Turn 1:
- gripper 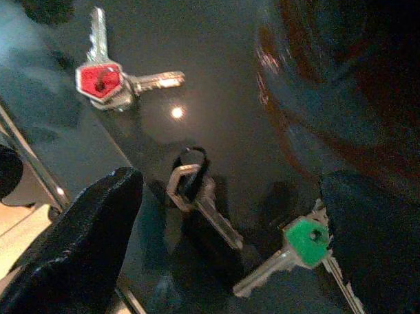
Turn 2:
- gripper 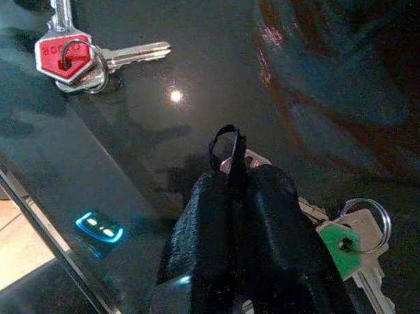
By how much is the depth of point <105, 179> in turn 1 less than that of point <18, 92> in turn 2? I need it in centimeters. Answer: 3cm
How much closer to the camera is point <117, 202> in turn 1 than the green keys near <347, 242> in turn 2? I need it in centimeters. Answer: 2cm
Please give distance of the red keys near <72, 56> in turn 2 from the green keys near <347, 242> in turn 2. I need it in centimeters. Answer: 13cm
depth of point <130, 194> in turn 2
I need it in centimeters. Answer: 12cm
